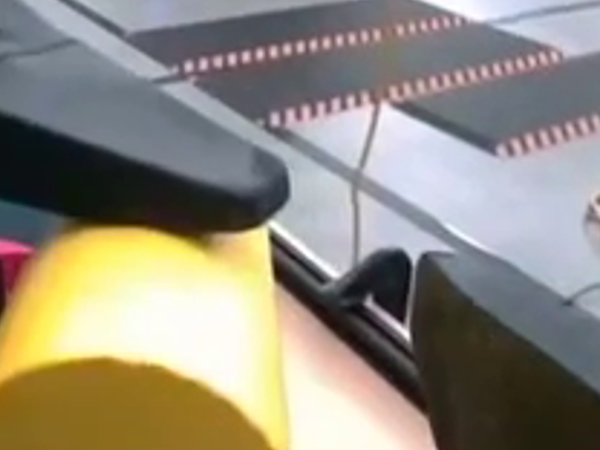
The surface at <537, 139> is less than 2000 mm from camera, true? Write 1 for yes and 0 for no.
0

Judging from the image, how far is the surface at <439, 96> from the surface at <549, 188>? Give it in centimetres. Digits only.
75

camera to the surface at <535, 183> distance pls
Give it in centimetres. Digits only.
308

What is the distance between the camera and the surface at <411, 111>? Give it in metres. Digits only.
3.53

